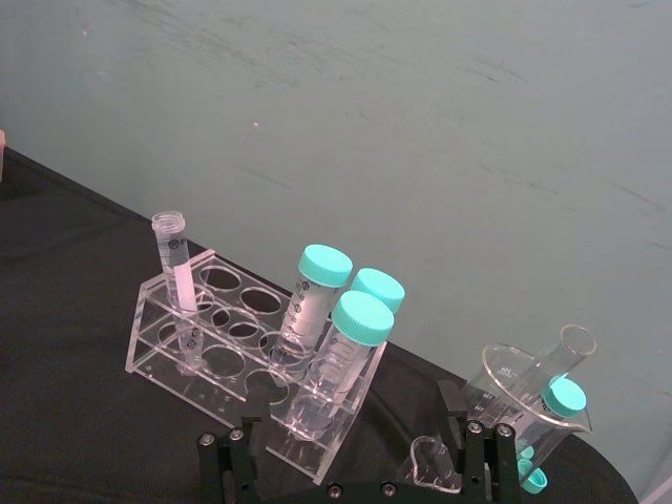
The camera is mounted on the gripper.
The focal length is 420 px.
farther object (the spot at x=604, y=40 | the test tube seen at x=176, y=278): the spot at x=604, y=40
camera depth of the spot at x=600, y=131: 60.0 cm
depth reading for the spot at x=247, y=161: 80.2 cm
viewer distance to the spot at x=230, y=126: 78.8 cm
the spot at x=189, y=111 depth value: 80.2 cm
the spot at x=25, y=247-to-spot at x=82, y=177 depth gap: 57.1 cm
the test tube seen at x=176, y=278 distance from the spot at x=25, y=247: 20.6 cm
